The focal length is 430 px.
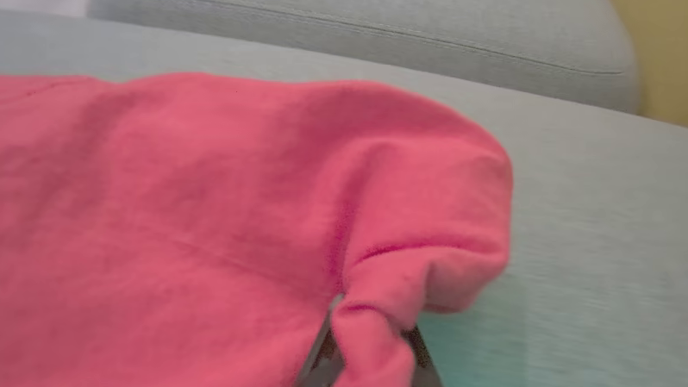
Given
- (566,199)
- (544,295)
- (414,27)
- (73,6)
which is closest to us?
(544,295)

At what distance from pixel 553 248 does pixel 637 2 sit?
1.598 feet

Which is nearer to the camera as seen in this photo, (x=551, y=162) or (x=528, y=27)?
(x=551, y=162)

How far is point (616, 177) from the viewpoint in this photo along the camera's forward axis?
22.0cm

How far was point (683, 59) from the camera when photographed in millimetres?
408

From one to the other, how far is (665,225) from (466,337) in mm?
133

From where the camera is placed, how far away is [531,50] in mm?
406

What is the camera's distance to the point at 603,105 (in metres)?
0.415

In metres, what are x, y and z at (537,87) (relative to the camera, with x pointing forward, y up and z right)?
(0.403, 0.096, 0.177)

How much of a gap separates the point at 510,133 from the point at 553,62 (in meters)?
0.216

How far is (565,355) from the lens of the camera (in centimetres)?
13.1

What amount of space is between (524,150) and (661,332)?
112 millimetres

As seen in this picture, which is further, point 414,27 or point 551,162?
point 414,27

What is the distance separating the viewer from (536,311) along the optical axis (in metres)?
0.144

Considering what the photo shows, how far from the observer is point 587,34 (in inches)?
17.36

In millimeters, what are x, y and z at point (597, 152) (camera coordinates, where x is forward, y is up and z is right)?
(238, 23, 141)

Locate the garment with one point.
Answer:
(70, 271)

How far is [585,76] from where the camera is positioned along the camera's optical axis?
0.413 metres
